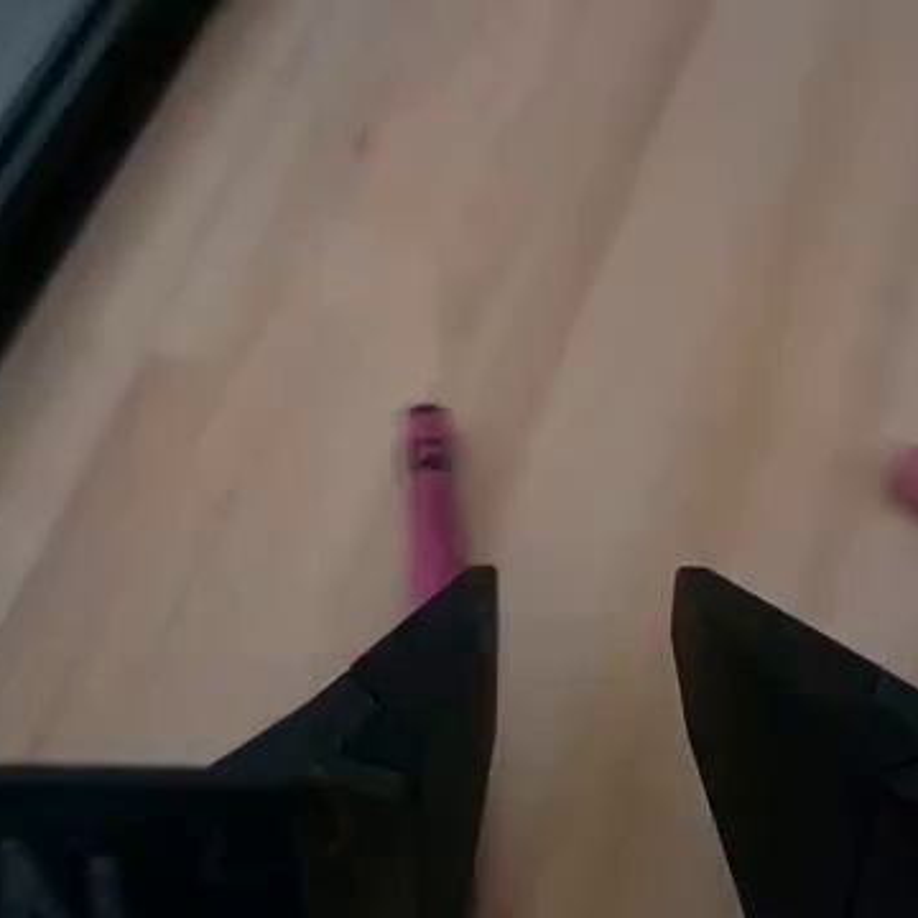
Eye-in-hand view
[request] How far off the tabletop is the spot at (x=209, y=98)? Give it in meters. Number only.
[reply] 0.000
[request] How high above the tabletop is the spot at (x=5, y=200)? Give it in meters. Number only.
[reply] 0.015
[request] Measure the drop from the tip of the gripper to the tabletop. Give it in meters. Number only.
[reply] 0.027
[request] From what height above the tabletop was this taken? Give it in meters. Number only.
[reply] 0.135
